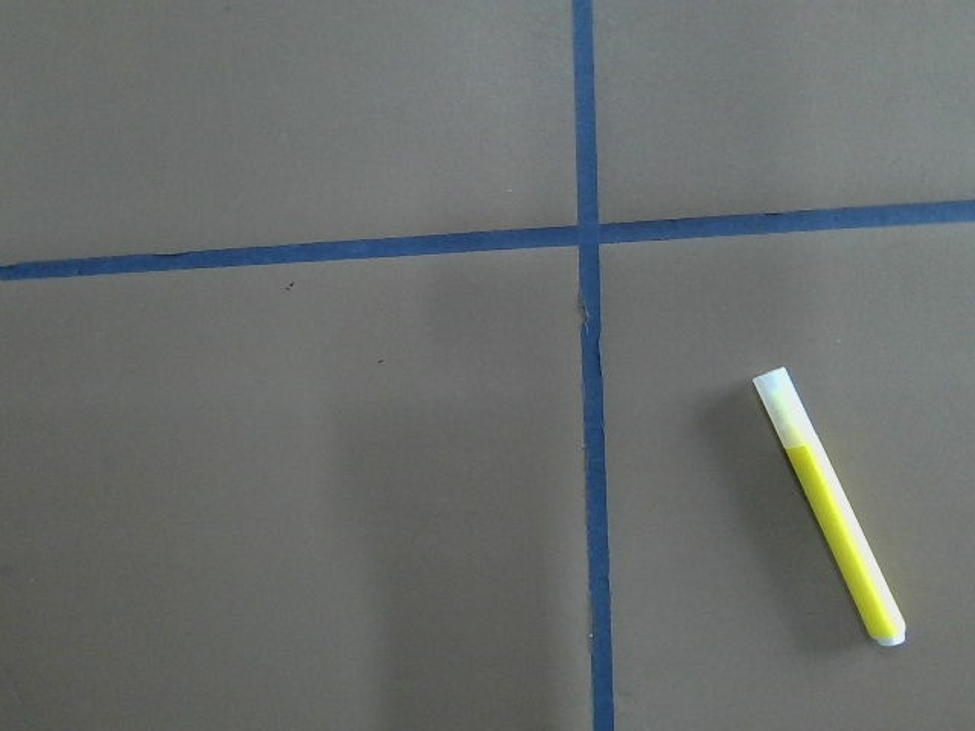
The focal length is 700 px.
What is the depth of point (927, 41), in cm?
33.3
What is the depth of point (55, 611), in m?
0.389
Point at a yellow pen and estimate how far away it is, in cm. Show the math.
Position in the image: (777, 389)
Edges: (768, 371), (894, 645)
Size in pixels = sqrt((894 - 768)^2 + (645 - 371)^2) = 302 px
Real size ≈ 13.4 cm
Distance = focal length * real size / size in pixels = 700 * 13.4 / 302 = 31.1 cm
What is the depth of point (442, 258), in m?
0.365
